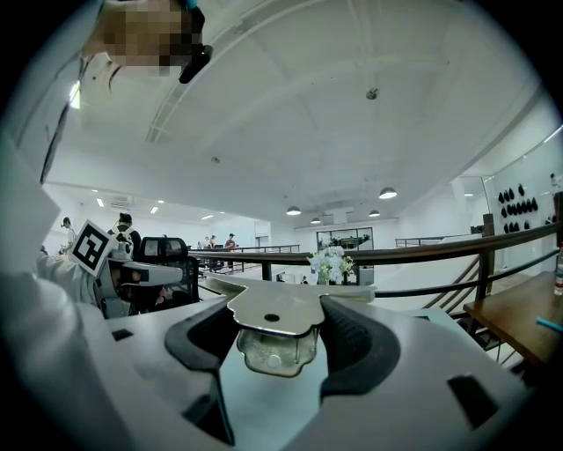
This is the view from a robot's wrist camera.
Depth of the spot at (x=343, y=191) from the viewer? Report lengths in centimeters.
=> approx. 471.0 centimeters
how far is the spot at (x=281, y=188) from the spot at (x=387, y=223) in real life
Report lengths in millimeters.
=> approx. 4848 millimeters
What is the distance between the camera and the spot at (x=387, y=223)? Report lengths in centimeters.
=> approx. 495.4 centimeters
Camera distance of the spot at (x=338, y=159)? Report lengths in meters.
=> approx. 3.273 meters
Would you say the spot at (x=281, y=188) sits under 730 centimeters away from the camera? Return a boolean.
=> true
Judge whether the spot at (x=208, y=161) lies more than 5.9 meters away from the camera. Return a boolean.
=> false
